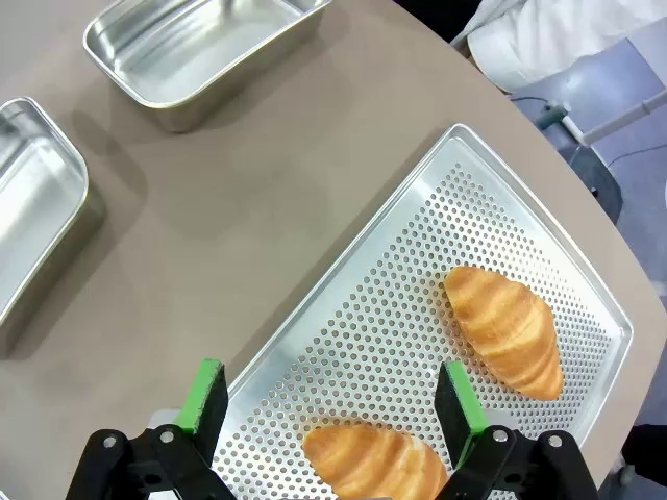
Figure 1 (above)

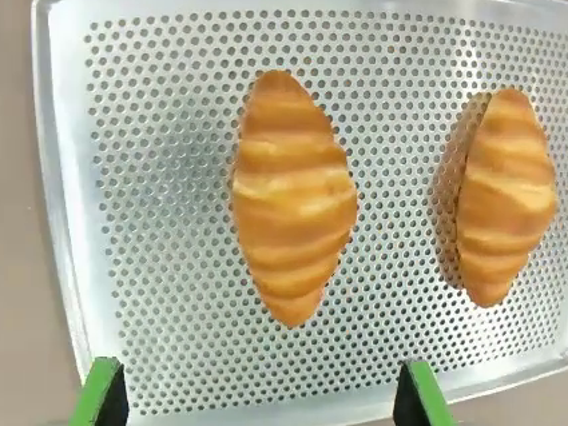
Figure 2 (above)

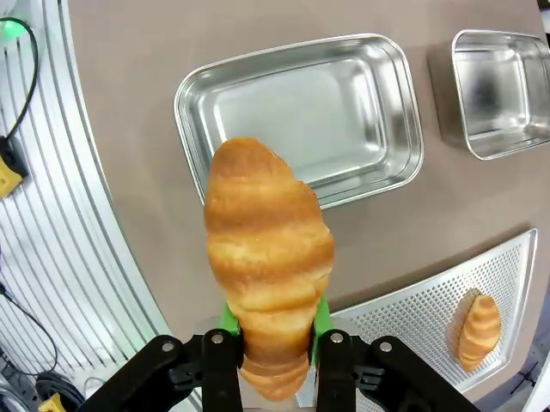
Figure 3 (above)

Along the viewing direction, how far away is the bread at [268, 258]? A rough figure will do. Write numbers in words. Ten centimetres
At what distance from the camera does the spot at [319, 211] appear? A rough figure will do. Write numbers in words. Eleven centimetres
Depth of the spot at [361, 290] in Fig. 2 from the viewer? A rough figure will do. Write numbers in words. Thirty-two centimetres
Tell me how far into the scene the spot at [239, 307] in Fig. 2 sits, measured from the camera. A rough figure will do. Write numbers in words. Thirty centimetres
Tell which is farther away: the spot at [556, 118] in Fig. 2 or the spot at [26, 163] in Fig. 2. The spot at [556, 118] in Fig. 2
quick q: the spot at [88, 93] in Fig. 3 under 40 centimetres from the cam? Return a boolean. True
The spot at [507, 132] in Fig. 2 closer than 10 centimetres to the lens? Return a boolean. False
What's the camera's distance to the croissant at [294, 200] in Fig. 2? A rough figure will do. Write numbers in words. Twenty-five centimetres
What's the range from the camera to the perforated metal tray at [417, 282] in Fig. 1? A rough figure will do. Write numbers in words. Twenty-eight centimetres
